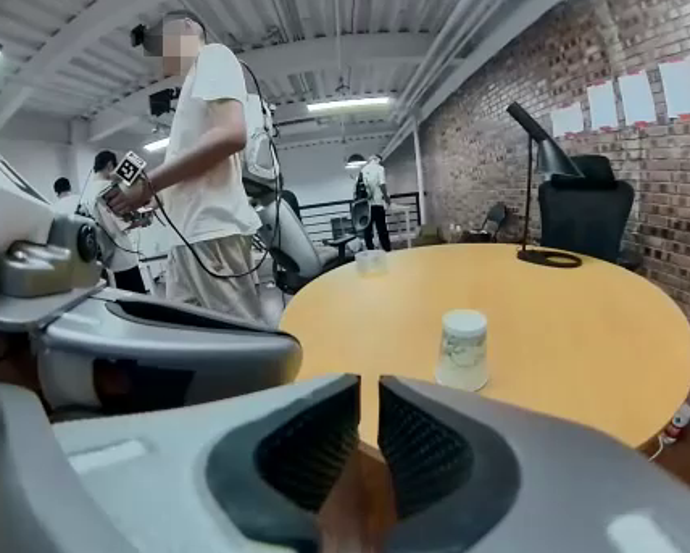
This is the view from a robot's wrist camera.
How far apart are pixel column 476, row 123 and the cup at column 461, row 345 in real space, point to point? 3.2 metres.
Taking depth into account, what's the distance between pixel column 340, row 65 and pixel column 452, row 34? 1.3 metres.
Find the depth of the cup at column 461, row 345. 0.3 metres.
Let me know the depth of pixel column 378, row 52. 2.2 metres.
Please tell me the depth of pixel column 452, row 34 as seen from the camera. 1.6 metres.
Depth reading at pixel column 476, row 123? 2.3 metres.
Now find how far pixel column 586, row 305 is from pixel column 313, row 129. 5.2 metres.
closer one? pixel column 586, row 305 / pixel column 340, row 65 Pixel column 586, row 305.
